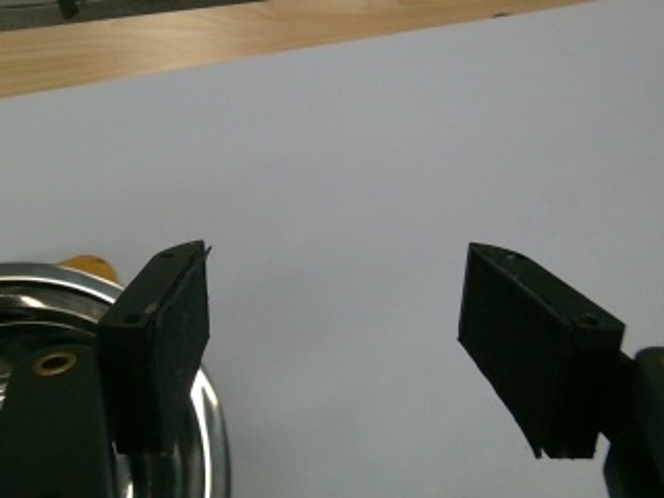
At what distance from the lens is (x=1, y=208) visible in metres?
0.204

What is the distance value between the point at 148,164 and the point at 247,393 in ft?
0.436

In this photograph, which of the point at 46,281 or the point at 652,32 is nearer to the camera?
the point at 46,281

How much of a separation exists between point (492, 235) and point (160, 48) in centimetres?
26.3

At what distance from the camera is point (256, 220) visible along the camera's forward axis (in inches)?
9.17

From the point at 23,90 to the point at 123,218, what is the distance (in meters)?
0.137

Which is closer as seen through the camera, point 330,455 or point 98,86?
point 330,455

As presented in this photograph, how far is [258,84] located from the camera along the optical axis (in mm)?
287

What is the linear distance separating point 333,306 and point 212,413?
93 mm

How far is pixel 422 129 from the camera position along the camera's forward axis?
0.298m

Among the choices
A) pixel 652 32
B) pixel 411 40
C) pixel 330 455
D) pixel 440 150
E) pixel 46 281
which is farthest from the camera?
pixel 652 32

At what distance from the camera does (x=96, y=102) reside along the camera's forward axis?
250mm

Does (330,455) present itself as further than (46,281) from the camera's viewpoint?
Yes

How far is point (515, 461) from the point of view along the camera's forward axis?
200 millimetres

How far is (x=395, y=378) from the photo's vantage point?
20.7 cm

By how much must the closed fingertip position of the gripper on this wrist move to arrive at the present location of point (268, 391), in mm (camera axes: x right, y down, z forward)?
(-28, 53, 77)

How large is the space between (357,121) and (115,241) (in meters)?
0.165

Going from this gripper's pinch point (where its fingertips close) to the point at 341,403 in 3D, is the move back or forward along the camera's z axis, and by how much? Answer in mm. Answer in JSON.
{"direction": "forward", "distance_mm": 81}

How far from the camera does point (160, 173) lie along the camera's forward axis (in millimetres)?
235

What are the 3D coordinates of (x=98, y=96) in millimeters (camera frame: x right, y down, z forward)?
(-137, -89, 253)

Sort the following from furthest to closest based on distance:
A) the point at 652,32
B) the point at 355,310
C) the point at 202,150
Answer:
1. the point at 652,32
2. the point at 202,150
3. the point at 355,310

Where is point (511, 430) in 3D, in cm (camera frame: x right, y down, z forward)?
(8.0, 8.1, 20.7)

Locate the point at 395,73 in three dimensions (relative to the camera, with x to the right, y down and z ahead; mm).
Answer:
(44, -124, 323)

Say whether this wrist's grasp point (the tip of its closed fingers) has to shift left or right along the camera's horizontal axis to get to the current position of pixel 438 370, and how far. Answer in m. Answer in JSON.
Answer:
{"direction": "right", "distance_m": 0.049}

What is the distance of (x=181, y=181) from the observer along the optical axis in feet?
0.773

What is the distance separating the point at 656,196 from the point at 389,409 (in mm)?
247

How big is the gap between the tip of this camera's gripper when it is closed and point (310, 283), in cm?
10.9
